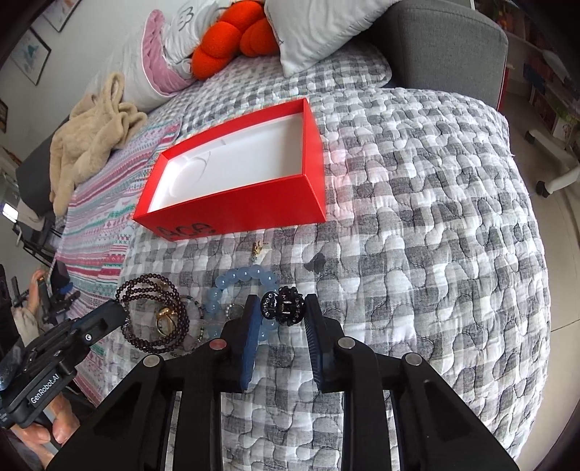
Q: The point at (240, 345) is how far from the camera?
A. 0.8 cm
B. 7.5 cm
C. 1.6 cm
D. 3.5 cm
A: B
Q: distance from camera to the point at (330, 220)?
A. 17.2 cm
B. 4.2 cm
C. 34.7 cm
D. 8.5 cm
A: A
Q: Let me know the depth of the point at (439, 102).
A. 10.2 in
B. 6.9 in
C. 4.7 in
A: B
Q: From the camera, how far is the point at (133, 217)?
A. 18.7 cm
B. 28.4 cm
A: A
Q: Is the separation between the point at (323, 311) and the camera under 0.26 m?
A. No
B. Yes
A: B
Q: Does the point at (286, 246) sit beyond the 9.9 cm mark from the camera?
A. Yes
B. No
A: A
